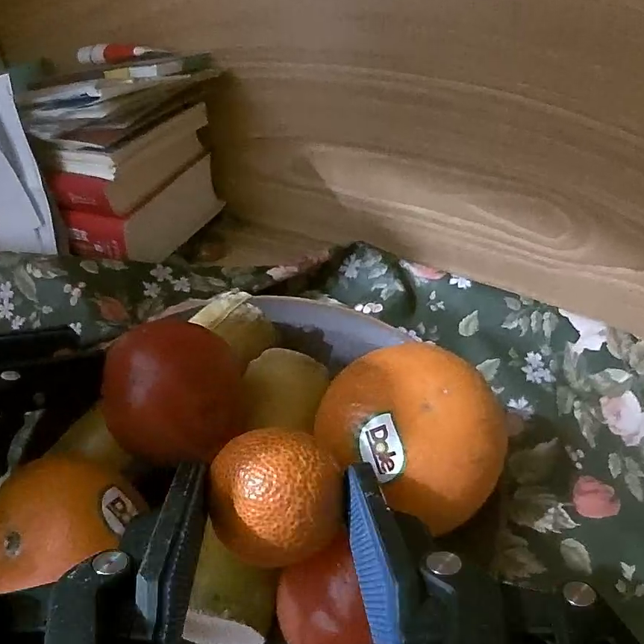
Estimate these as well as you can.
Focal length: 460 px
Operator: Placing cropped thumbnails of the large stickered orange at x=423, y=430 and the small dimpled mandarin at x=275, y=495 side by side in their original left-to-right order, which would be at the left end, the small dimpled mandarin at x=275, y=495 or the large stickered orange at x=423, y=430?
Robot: the small dimpled mandarin
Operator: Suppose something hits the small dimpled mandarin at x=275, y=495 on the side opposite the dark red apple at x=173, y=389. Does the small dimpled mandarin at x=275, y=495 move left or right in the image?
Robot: left
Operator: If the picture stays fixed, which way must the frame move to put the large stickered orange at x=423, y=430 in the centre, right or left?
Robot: right
